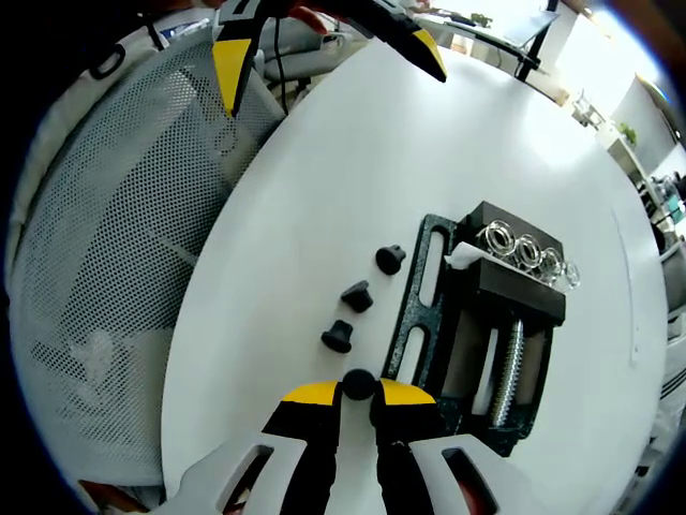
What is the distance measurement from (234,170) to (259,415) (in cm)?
22.1

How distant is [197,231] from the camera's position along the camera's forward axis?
0.184 meters

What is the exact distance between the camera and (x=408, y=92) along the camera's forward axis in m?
0.231

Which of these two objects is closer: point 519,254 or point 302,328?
point 519,254

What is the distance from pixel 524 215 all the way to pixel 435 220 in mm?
110

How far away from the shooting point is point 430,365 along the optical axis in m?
0.128

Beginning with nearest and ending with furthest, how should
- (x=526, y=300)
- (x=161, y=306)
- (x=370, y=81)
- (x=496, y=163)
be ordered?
(x=526, y=300), (x=161, y=306), (x=496, y=163), (x=370, y=81)

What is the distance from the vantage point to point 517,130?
22.6 cm

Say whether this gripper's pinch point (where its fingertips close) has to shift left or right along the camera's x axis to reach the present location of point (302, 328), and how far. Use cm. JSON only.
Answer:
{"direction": "left", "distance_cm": 3.6}

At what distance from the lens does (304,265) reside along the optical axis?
0.153 m

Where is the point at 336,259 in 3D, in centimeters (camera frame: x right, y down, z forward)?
(-1.2, -0.9, 15.5)

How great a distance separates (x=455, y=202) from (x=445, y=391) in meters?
0.146

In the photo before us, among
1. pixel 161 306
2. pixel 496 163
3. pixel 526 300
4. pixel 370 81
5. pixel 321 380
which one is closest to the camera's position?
pixel 526 300

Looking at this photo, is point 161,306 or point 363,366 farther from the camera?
point 161,306

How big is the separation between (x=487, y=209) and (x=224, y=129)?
0.241m

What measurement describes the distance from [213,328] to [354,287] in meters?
0.106

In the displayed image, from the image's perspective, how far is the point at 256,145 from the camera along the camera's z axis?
20.2cm

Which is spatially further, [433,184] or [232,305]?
[433,184]

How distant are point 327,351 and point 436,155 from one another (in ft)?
0.650

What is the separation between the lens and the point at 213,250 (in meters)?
0.156

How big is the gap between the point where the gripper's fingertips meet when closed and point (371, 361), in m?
0.013

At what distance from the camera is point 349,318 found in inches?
5.64

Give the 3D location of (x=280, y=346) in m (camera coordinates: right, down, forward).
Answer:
(-0.047, 0.048, 0.137)

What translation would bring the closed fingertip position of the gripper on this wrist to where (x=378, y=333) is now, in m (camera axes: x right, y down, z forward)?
(0.012, -0.023, 0.015)

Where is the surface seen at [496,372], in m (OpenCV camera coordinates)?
(0.085, 0.060, 0.106)

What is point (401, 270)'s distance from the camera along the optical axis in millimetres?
153

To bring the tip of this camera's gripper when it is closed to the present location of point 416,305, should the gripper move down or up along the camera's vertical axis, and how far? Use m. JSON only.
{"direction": "up", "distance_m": 0.040}
